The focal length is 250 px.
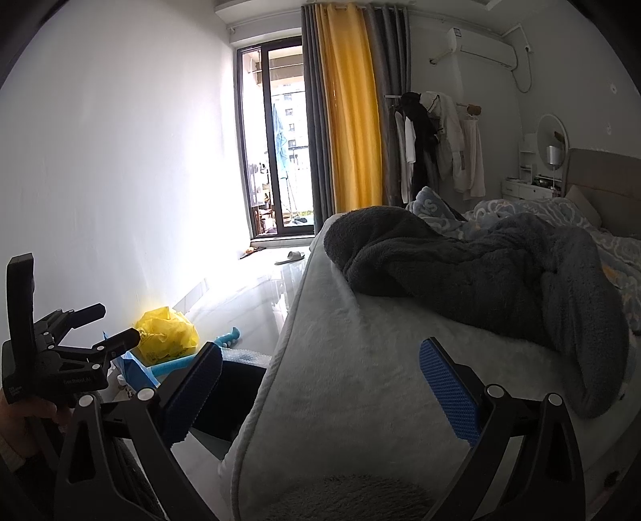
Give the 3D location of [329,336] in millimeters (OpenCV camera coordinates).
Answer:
(15, 109, 394)

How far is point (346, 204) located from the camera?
210.6 cm

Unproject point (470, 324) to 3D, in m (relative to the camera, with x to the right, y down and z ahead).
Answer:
(0.279, 0.100, 0.389)

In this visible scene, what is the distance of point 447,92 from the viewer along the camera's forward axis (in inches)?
65.05

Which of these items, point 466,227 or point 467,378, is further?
point 466,227

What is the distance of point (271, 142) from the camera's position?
2.222m

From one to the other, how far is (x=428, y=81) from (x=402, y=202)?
1300 mm

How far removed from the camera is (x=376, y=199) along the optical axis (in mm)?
2063

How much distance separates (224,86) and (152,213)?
5.076 feet

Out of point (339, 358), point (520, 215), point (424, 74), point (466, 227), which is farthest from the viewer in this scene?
point (424, 74)

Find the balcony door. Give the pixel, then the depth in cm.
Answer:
(275, 160), 230.2 cm

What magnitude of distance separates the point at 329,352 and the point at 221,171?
200.3cm

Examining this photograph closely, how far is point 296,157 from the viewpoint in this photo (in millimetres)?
2308

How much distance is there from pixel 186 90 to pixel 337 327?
183.0 centimetres

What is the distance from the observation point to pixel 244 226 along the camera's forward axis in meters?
2.401

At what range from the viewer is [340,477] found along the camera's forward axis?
17.4 cm

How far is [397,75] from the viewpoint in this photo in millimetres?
1612
